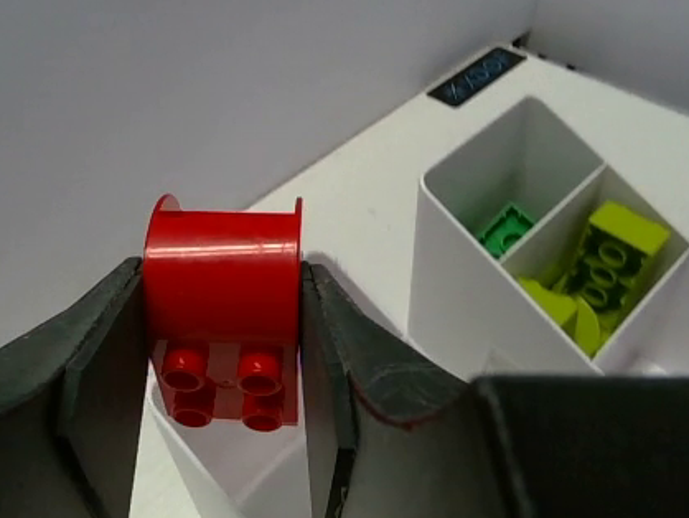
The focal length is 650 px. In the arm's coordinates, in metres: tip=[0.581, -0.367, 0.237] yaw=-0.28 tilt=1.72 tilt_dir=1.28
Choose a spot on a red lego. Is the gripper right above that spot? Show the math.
Red lego: pixel (220, 271)
Going straight down, the gripper lands at: (226, 277)
Error right in the picture ~ 0.000 m
Error up in the picture ~ -0.012 m
Picture right, in the arm's axes = (cos(yaw), sin(yaw)) = (cos(-0.28), sin(-0.28)) = (0.961, -0.276)
Picture up, in the arm's axes = (-sin(yaw), cos(yaw)) = (0.276, 0.961)
Move = error right * picture right + error up * picture up = 0.000 * (0.961, -0.276) + (-0.012) * (0.276, 0.961) = (-0.003, -0.012) m
New position = tip + move = (0.581, -0.367) + (-0.003, -0.012) = (0.578, -0.379) m
Length of the move = sqrt((-0.003)**2 + (-0.012)**2) = 0.012 m
Lined up (within 0.02 m)? 0.012 < 0.02, so yes
